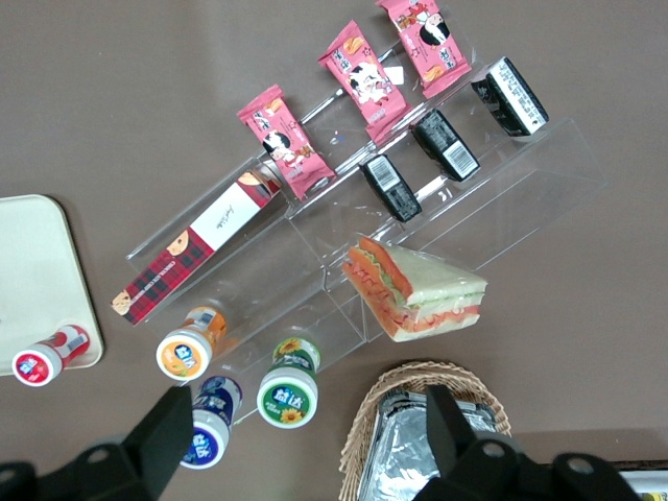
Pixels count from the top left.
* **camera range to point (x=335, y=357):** 44.5 cm
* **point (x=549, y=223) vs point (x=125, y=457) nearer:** point (x=125, y=457)
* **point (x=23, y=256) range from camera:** 57.7 cm
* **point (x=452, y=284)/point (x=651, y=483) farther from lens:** point (x=651, y=483)
